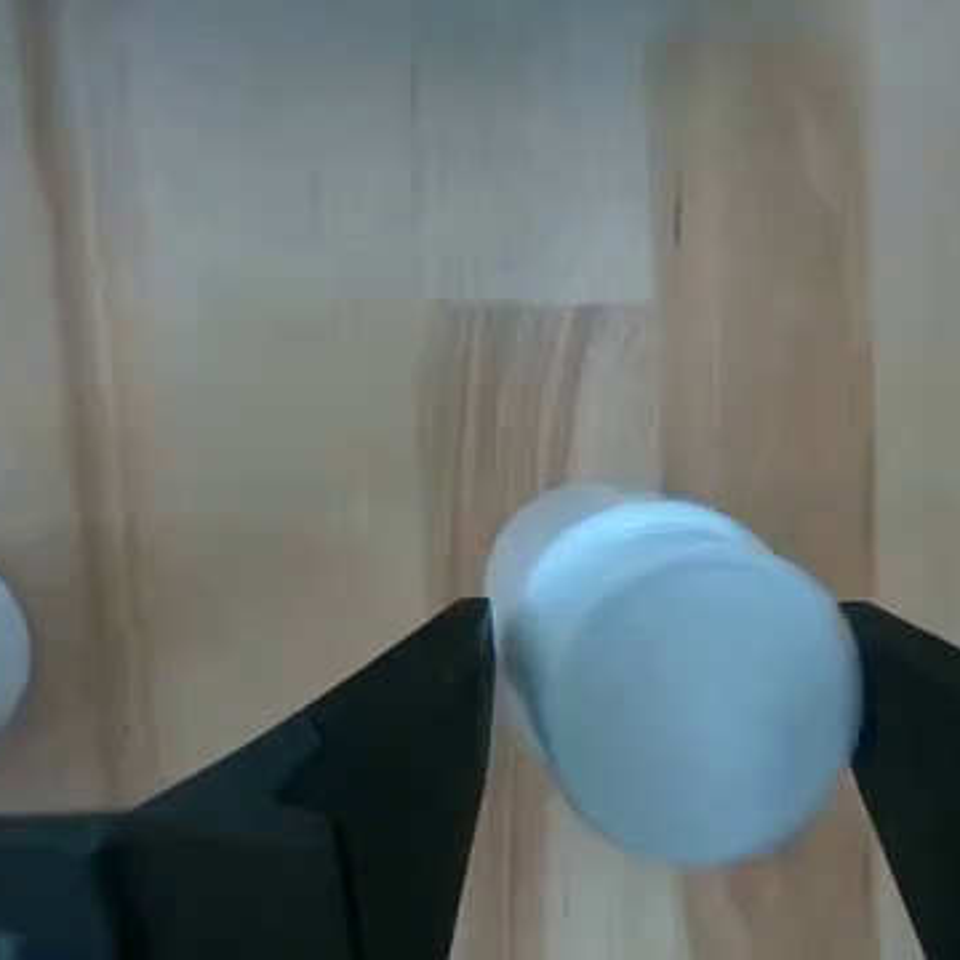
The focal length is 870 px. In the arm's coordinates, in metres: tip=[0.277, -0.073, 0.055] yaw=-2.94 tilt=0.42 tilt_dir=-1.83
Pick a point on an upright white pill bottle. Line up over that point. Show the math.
Upright white pill bottle: pixel (662, 681)
Where the gripper would land: (668, 638)
Gap right in the image ~ -0.006 m
Gap up in the image ~ -0.001 m
Image right, in the arm's axes = (cos(yaw), sin(yaw)) = (cos(-2.94), sin(-2.94)) = (-0.980, -0.200)
Image up, in the arm's axes = (-sin(yaw), cos(yaw)) = (0.200, -0.980)
Move = gap right * image right + gap up * image up = -0.006 * (-0.980, -0.200) + (-0.001) * (0.200, -0.980) = (0.006, 0.002) m
Goal = tip + move = (0.277, -0.073) + (0.006, 0.002) = (0.283, -0.071) m
Length of the move = sqrt(0.006**2 + 0.002**2) = 0.006 m
Lined up before the move (within 0.02 m)? 0.006 < 0.02, so yes
